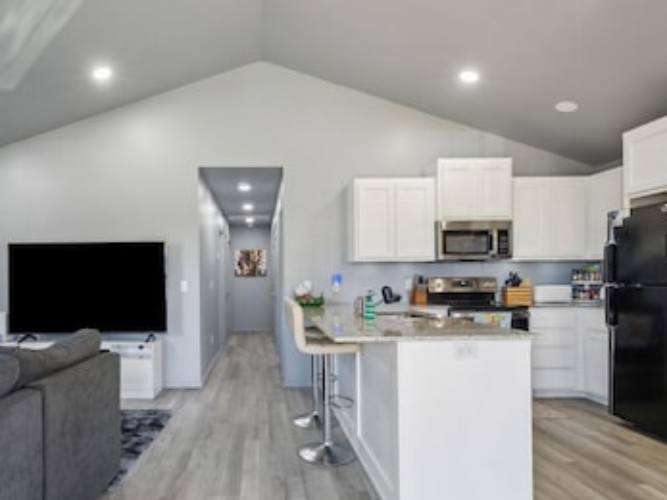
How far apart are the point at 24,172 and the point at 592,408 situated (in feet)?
19.7

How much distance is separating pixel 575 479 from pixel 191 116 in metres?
4.52

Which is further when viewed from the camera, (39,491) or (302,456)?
(302,456)

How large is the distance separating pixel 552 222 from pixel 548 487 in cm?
294

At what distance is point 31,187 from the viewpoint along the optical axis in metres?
4.74

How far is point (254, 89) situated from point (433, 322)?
3.48 m

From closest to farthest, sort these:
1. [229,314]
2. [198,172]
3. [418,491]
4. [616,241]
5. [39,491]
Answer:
[39,491], [418,491], [616,241], [198,172], [229,314]

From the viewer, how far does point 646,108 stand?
4.36m

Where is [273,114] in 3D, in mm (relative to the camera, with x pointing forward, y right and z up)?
(5178, -703, 1441)

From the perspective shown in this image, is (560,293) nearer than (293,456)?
No

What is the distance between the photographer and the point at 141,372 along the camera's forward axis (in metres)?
4.36

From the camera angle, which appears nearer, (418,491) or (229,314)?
(418,491)

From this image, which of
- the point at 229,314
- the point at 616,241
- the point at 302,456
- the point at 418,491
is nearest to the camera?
the point at 418,491

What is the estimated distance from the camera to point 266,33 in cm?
457

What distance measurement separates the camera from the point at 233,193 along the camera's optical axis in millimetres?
6808

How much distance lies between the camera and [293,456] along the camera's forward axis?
306 centimetres

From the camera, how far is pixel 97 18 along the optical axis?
3.34m

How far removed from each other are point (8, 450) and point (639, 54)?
4.38 meters

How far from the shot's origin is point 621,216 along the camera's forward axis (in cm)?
409

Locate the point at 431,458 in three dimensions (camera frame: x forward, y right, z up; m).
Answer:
(2.31, 0.43, -1.00)

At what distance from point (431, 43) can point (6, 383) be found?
3.80 meters

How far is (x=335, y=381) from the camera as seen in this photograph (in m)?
3.84

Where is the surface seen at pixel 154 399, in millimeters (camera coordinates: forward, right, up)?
(4381, -1784, -1468)
